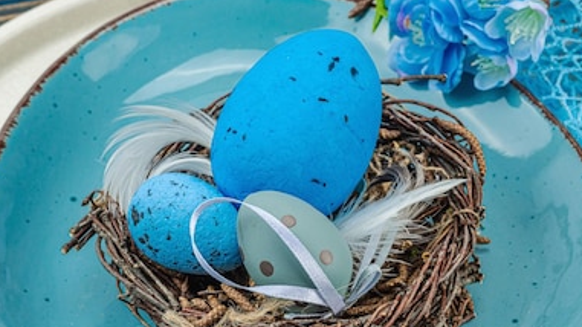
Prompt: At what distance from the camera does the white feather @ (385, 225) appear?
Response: 48 centimetres

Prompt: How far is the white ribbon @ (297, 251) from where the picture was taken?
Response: 46 centimetres

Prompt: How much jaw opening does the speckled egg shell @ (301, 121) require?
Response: 5 centimetres

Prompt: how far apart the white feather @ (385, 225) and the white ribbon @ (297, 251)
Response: 4 centimetres

